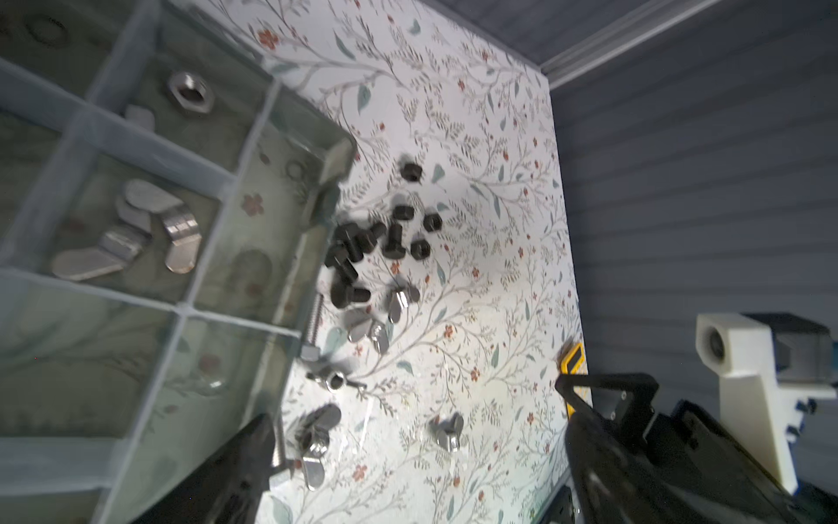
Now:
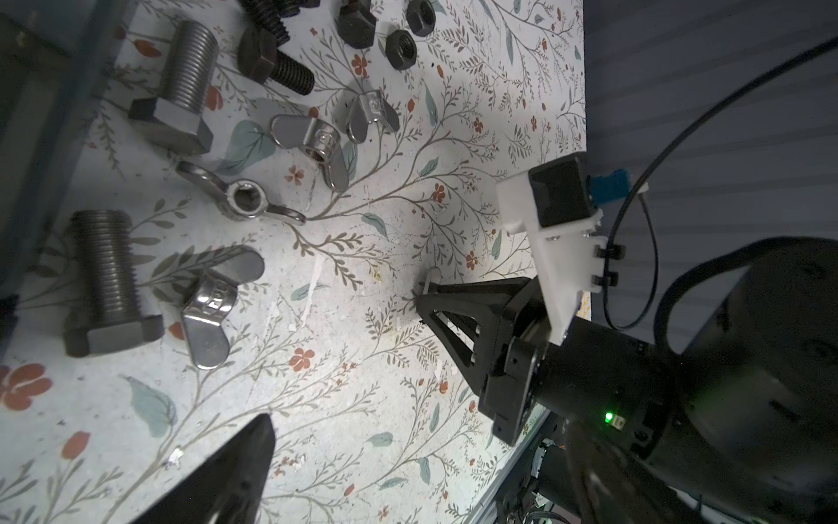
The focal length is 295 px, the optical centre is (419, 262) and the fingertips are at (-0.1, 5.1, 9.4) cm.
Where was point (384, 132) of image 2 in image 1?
[410, 303]
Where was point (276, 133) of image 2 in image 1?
[350, 333]
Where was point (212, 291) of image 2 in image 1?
[318, 441]
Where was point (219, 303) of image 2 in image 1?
[320, 447]
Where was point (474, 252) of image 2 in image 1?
[476, 367]
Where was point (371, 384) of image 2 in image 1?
[403, 485]
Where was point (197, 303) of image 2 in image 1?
[310, 450]
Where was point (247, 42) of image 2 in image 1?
[338, 291]
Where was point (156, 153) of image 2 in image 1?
[293, 363]
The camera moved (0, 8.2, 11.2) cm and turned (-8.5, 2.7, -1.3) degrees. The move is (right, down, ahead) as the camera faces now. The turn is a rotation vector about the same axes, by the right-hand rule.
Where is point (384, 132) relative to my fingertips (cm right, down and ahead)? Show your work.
In image 1: (410, 303)
Lens distortion: small, but non-square pixels can throw off triangulation
Estimated depth ≈ 21.5 cm
Right of the camera ≈ -2.5 cm
Down from the camera ≈ -8.9 cm
Offset = (right, down, depth) - fingertips = (-2.5, -8.9, 21.5) - (-0.1, 5.1, 9.4) = (-2.4, -14.0, 12.1) cm
Between the fingers? no
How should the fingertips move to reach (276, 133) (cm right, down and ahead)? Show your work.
In image 1: (350, 333)
Lens distortion: small, but non-square pixels can throw off triangulation
Estimated depth ≈ 14.8 cm
Right of the camera ≈ -7.2 cm
Down from the camera ≈ -6.1 cm
Offset = (right, down, depth) - fingertips = (-7.2, -6.1, 14.8) - (-0.1, 5.1, 9.4) = (-7.1, -11.2, 5.4) cm
Between the fingers? no
